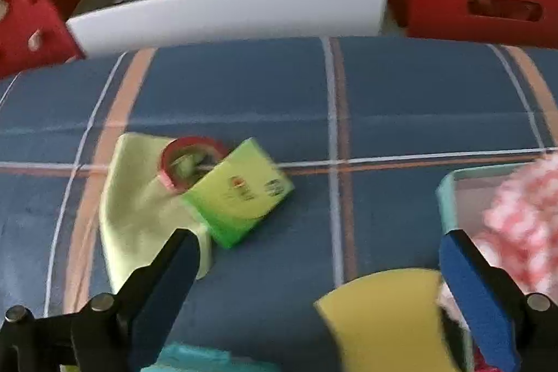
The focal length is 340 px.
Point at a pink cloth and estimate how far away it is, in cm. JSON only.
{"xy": [548, 216], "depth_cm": 18.2}
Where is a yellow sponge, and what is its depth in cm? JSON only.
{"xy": [396, 342], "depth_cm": 15.0}
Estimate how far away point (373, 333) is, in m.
0.156
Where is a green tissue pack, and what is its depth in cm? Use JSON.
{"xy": [237, 200], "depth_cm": 21.6}
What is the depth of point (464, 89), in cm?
30.7
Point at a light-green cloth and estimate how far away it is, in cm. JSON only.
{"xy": [134, 205], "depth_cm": 22.8}
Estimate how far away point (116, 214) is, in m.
0.213
